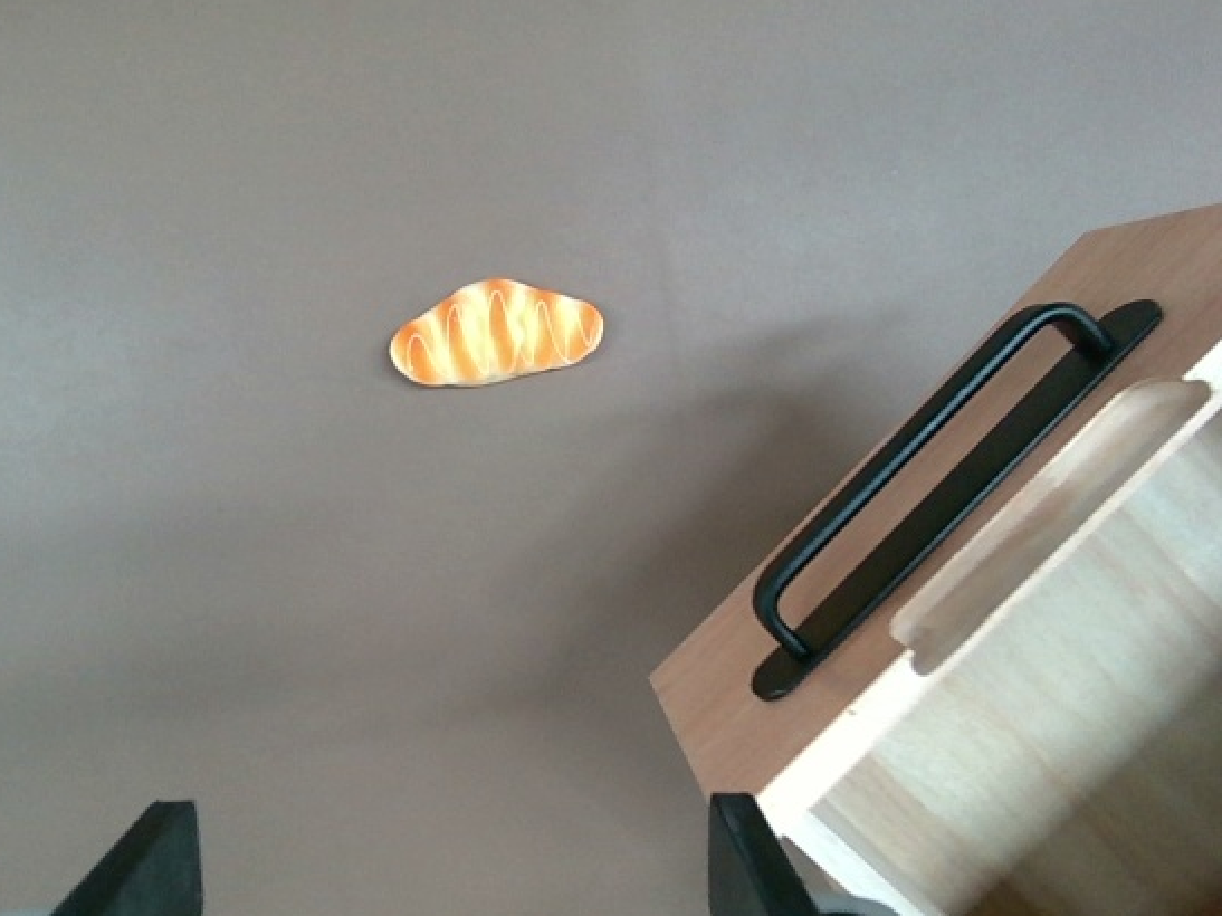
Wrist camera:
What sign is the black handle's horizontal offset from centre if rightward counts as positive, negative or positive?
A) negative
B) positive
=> B
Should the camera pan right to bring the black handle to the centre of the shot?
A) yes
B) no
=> A
